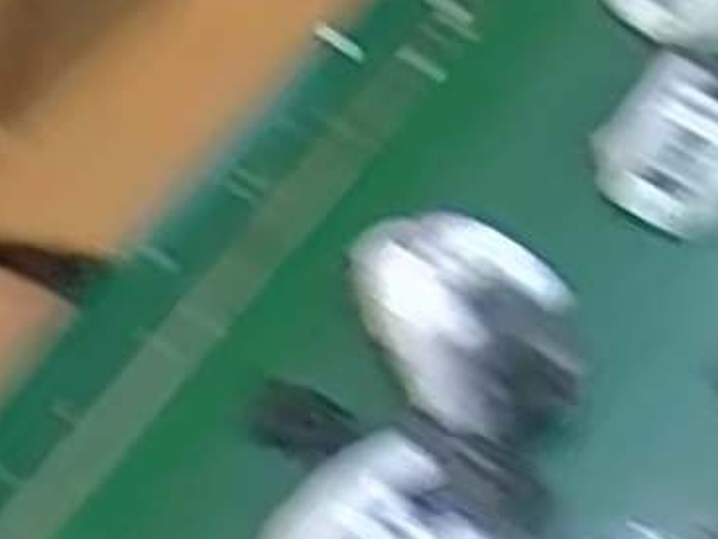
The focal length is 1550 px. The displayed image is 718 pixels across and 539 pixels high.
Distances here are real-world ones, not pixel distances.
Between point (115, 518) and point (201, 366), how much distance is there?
77mm

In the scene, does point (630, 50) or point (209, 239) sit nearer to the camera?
point (209, 239)

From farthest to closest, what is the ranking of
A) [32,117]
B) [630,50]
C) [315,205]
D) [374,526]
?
1. [32,117]
2. [630,50]
3. [315,205]
4. [374,526]

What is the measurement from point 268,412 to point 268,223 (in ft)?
0.359

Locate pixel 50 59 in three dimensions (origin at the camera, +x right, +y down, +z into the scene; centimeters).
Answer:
(-31.0, -21.0, 160.0)

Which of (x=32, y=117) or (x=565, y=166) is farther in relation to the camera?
(x=32, y=117)

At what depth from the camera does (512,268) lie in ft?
2.036

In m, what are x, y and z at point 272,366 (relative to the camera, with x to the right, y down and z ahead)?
(-0.034, 0.038, 0.614)

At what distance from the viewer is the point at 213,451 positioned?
0.610 meters

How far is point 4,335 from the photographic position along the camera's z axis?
1.029 metres

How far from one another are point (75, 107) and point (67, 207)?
0.105 m

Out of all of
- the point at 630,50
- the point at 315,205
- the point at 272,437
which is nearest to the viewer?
the point at 272,437

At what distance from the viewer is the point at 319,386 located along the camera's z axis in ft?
1.991

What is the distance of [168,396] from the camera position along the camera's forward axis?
2.014 ft

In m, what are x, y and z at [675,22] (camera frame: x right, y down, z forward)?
(0.156, -0.121, 0.758)

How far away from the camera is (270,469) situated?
1.971 feet

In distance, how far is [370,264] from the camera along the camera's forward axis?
63.8 centimetres

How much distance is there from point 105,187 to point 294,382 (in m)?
1.075

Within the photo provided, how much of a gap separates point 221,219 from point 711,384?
0.730 ft

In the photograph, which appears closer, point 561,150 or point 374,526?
point 374,526

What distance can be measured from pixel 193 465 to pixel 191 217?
0.406 feet

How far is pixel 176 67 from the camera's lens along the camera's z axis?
1.625m

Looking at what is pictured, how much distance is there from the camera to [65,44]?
1.671 metres
